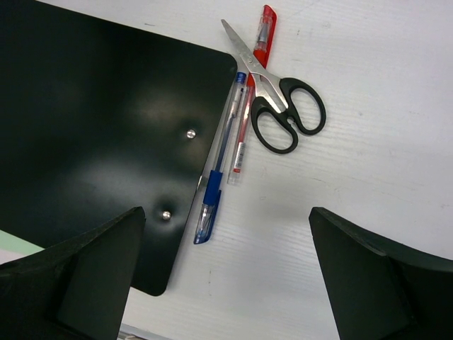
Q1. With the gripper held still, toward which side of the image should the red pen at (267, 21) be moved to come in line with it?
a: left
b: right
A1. a: left

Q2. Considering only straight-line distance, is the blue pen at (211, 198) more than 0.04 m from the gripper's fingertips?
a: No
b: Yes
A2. b: Yes

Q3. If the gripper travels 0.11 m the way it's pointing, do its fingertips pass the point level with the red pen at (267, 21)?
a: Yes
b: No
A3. b: No

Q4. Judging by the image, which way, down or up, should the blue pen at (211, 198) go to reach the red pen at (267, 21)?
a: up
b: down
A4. a: up

